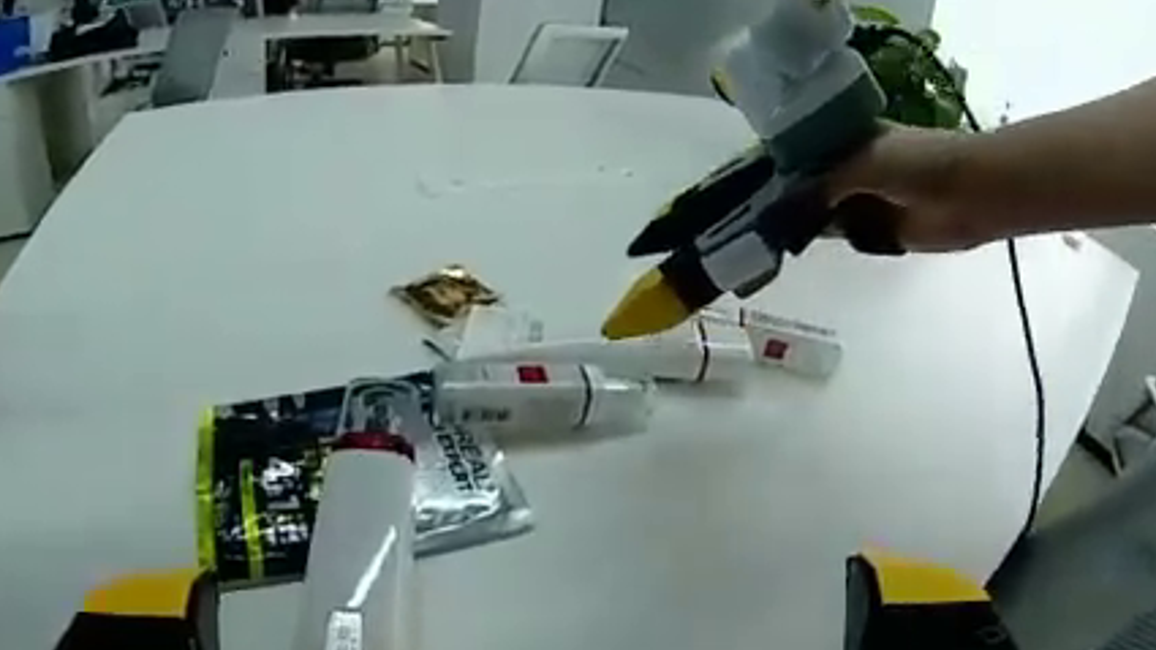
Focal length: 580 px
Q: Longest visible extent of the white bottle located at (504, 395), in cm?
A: 11.8
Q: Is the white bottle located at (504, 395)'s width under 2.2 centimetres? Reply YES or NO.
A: NO
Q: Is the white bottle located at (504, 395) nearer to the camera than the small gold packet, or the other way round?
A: white bottle
